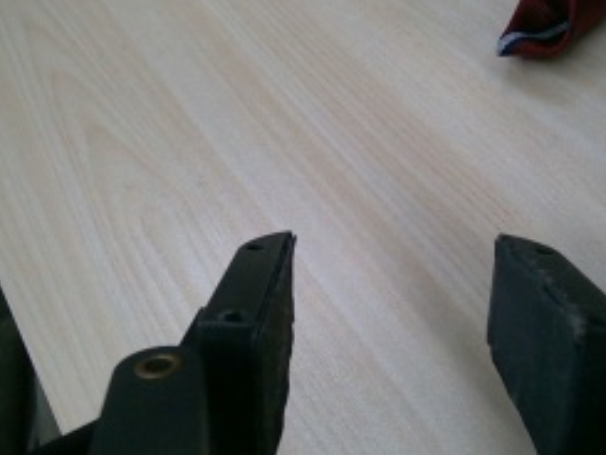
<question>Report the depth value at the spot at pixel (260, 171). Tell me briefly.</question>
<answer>It's 18.8 cm away.</answer>
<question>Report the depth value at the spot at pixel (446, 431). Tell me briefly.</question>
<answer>It's 14.0 cm away.</answer>
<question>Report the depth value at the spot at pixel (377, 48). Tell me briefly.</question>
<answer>It's 18.1 cm away.</answer>
